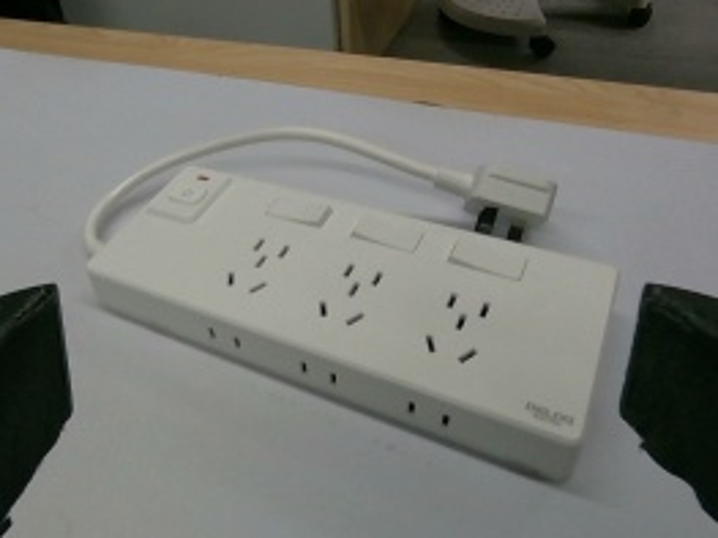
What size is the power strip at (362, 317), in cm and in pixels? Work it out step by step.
Physical size ≈ 21.0 cm
Endpoints: (99, 252), (595, 376)
Size in the image = √((595 − 99)² + (376 − 252)²) = 511 px
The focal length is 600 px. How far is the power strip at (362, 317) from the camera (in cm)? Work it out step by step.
Distance = focal length × physical size / size in the image = 600 × 21.0 / 511 = 24.7 cm
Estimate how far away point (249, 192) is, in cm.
29.5
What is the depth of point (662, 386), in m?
0.08
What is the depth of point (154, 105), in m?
0.42
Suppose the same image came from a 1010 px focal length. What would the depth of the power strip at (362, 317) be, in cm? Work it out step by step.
Distance = focal length × physical size / size in the image = 1010 × 21.0 / 511 = 41.5 cm
